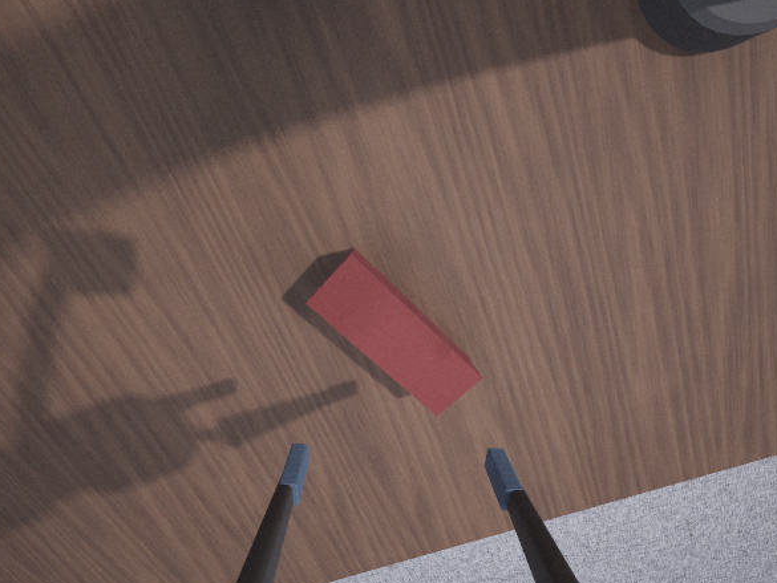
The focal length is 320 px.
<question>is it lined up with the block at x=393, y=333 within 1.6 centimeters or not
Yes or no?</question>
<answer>No.</answer>
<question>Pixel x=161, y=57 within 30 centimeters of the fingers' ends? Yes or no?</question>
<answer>Yes.</answer>
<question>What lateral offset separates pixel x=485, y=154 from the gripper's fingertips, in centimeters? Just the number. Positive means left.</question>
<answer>-5.0</answer>
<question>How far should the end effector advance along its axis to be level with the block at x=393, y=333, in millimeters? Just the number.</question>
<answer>59</answer>
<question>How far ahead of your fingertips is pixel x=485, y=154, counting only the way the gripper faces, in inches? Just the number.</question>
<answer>3.8</answer>
